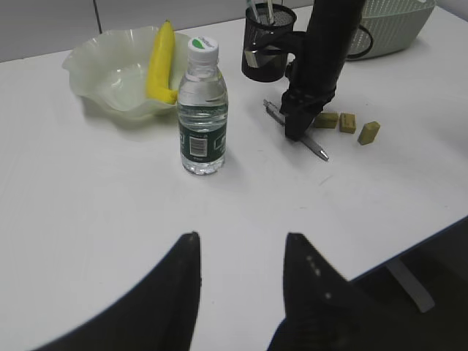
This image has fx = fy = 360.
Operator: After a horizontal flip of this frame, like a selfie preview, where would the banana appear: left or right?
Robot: right
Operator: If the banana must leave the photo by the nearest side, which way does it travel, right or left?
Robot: left
